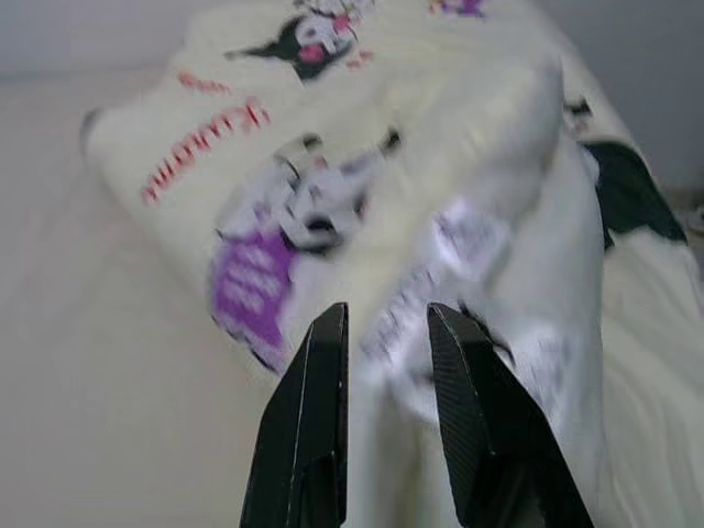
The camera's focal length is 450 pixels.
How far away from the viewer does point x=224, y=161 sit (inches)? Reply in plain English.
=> Measured from the camera, point x=224, y=161 is 16.4 inches away.
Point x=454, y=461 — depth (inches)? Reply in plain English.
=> From the viewpoint of this photo, point x=454, y=461 is 3.3 inches away.
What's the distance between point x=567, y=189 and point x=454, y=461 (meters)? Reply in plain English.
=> A string stretched from point x=567, y=189 to point x=454, y=461 would measure 0.244 meters.
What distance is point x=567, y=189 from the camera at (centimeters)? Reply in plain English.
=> Point x=567, y=189 lies at roughly 28.2 centimeters from the camera.
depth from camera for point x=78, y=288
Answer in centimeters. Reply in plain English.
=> The z-distance from the camera to point x=78, y=288 is 48.0 centimeters.
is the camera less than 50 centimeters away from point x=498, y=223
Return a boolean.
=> True
